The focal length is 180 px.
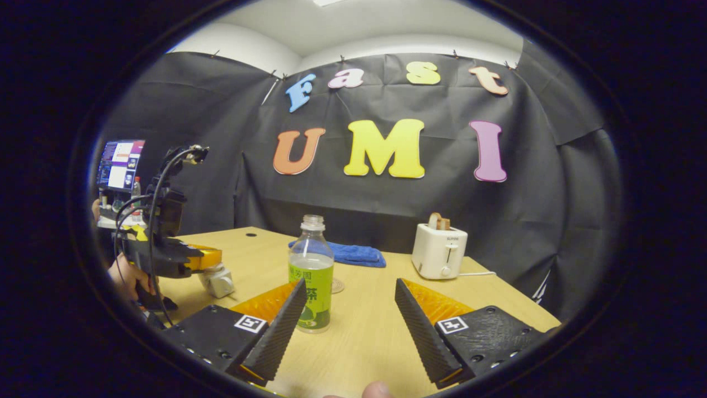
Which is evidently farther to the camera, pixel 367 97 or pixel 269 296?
pixel 367 97

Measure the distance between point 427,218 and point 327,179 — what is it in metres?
0.49

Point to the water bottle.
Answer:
[312, 274]

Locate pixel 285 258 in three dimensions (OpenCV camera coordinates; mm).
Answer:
(-229, 225, 541)

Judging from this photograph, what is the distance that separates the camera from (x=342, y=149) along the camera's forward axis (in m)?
0.83

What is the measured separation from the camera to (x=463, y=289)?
34.4 centimetres

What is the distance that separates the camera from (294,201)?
0.88 metres

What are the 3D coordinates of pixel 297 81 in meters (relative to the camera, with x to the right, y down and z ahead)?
(-0.467, -1.113, 1.131)

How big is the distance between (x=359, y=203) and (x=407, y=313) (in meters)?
0.66

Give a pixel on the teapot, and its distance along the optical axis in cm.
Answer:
(218, 281), 22.0 cm

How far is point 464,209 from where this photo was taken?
0.59 m

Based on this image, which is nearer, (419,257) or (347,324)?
(347,324)

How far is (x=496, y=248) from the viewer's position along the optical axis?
51.2 cm

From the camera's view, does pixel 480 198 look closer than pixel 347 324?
No

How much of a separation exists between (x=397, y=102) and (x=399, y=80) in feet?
0.71

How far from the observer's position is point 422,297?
0.332ft

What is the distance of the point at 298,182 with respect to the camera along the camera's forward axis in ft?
2.94

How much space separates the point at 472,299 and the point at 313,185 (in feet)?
2.68

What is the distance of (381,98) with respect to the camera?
0.80 metres
